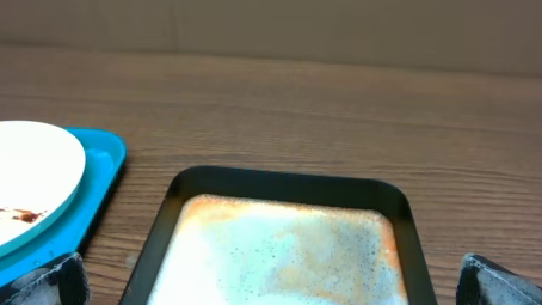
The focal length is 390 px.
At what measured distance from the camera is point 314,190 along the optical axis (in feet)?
1.08

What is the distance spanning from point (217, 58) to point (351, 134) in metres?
0.27

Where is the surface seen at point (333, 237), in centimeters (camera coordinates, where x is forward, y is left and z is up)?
(31.4, -5.0, -6.7)

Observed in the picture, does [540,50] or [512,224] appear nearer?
[512,224]

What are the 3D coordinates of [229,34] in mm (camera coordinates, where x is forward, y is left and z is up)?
(594, 64, 184)

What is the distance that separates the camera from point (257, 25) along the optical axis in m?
0.58

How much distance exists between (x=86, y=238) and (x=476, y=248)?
0.32 meters

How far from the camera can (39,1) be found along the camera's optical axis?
58.6 cm

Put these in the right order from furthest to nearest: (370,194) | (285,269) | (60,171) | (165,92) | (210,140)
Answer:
(165,92), (210,140), (60,171), (370,194), (285,269)

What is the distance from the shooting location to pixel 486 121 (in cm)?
48.8

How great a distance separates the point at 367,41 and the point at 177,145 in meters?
0.34

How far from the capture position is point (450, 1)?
21.28 inches

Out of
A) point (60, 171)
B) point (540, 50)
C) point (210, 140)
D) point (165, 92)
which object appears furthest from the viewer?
point (540, 50)

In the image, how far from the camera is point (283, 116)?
47.9 centimetres

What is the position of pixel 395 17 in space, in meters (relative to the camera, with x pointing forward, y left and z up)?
(0.559, -0.183, 0.199)

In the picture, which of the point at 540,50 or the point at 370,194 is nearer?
the point at 370,194

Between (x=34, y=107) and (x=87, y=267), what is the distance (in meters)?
0.28

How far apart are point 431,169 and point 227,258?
239mm

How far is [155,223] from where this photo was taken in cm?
27.7

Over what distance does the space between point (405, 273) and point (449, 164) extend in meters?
0.17

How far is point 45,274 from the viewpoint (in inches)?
3.28

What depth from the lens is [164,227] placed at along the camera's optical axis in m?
0.29

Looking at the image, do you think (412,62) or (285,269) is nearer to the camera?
(285,269)
